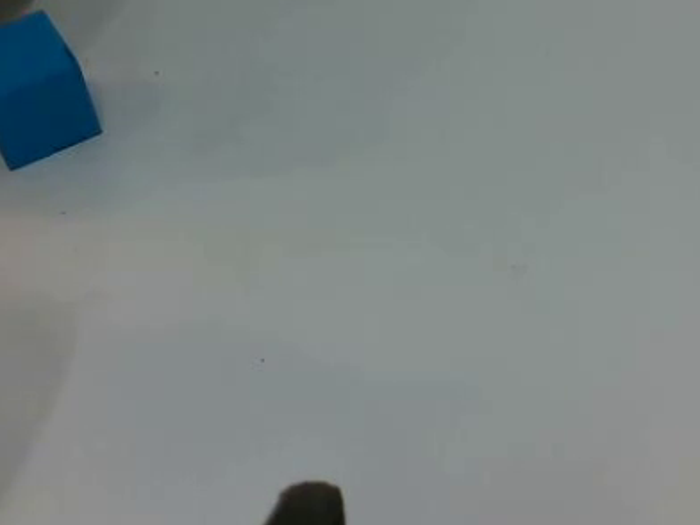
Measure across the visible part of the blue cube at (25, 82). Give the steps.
Real size ≈ 6.6 cm
Edges: (1, 26), (56, 150)
Size in pixels = √((56 − 1)² + (150 − 26)²) = 136 px
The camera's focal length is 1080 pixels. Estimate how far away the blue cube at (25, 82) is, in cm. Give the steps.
Distance = focal length × real size ÷ size in pixels = 1080 × 6.6 ÷ 136 = 52.4 cm
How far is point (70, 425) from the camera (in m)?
0.451
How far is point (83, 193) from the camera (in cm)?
53.7
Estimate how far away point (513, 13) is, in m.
0.611
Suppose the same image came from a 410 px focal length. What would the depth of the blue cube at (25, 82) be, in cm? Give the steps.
Distance = focal length × real size ÷ size in pixels = 410 × 6.6 ÷ 136 = 19.9 cm
